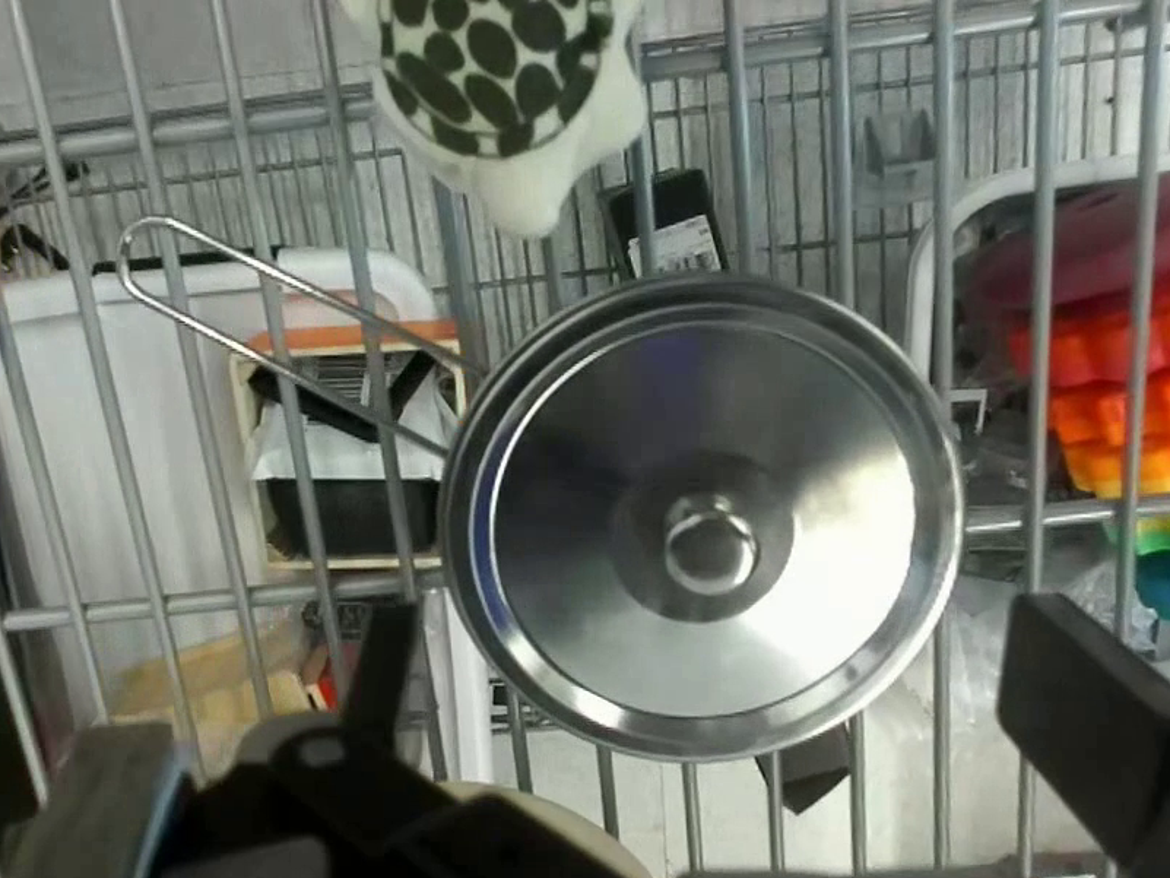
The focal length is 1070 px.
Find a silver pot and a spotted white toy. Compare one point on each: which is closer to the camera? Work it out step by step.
Silver pot: at (596, 612), depth ~ 20.8 cm
Spotted white toy: at (495, 88), depth ~ 18.6 cm
Compare the depths: 18.6 < 20.8
Closer to the camera: spotted white toy
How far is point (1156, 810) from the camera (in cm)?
12.7
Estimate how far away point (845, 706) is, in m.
0.197
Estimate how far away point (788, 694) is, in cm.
19.9
